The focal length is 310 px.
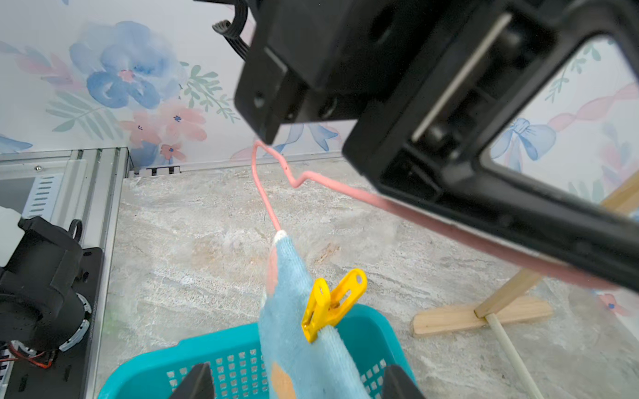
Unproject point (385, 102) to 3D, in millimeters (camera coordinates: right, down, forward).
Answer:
(16, -22, 76)

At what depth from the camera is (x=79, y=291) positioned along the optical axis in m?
0.380

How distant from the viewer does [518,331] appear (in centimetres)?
45.5

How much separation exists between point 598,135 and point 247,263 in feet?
1.921

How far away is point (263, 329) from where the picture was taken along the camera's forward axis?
0.256 metres

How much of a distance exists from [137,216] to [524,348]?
593 mm

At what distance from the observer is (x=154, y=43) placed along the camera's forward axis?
46.0cm

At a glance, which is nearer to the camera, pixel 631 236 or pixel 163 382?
pixel 631 236

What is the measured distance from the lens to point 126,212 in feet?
1.562

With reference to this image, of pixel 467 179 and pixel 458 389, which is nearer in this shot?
pixel 467 179

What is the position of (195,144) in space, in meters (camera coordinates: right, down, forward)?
(-0.246, -0.102, 0.604)

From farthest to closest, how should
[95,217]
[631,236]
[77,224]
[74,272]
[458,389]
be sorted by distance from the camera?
[95,217]
[77,224]
[458,389]
[74,272]
[631,236]

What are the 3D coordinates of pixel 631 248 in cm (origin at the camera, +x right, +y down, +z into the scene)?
(6.4, 0.9, 6.6)

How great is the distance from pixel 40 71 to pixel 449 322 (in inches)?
26.58

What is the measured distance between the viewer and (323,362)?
0.170m

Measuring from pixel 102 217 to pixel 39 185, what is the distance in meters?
0.128

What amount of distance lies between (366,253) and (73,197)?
472 millimetres

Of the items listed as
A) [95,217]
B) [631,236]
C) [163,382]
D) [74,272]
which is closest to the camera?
[631,236]

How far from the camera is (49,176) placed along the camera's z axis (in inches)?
19.46

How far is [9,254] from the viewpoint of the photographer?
24.7 centimetres

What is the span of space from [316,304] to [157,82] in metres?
0.482

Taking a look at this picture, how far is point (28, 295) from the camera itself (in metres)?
0.251

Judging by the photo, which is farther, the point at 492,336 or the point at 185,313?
the point at 492,336
